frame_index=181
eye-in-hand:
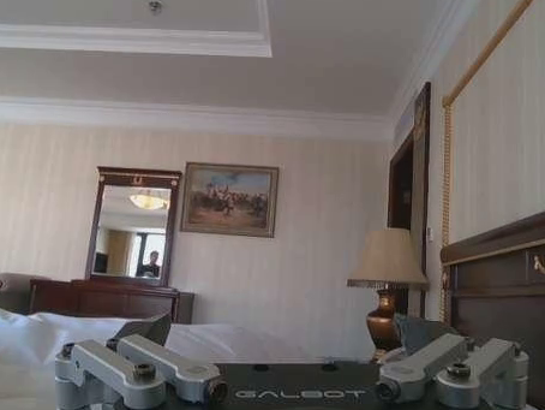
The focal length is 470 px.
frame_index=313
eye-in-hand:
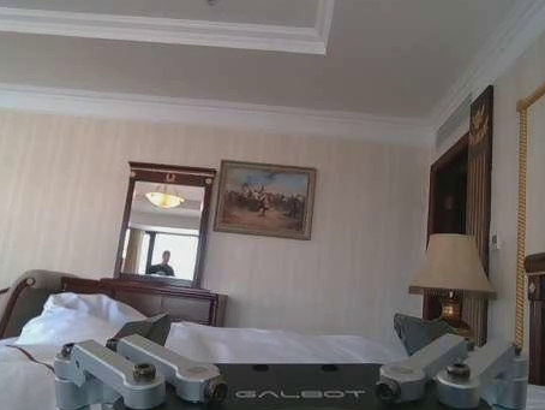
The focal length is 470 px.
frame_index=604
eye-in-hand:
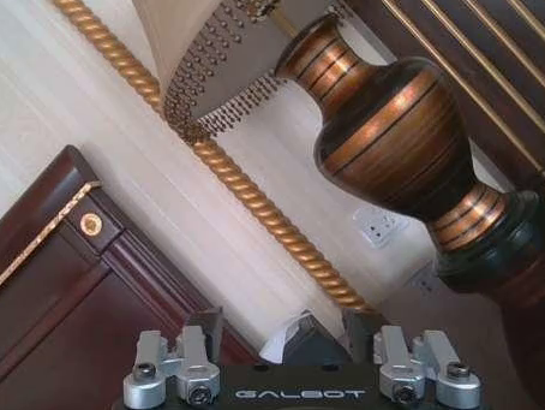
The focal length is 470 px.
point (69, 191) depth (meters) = 1.13
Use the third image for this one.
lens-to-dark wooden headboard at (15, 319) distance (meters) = 1.15
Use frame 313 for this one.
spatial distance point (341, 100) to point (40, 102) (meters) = 2.61
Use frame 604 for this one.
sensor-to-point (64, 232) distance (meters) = 1.13
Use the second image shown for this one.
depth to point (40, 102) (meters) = 4.09
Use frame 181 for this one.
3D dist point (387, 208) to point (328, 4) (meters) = 1.83
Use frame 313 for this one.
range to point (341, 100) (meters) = 3.74
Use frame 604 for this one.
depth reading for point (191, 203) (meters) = 1.22
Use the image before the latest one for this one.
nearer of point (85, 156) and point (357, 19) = point (357, 19)
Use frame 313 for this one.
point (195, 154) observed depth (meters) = 3.97
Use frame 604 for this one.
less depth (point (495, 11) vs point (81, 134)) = point (495, 11)
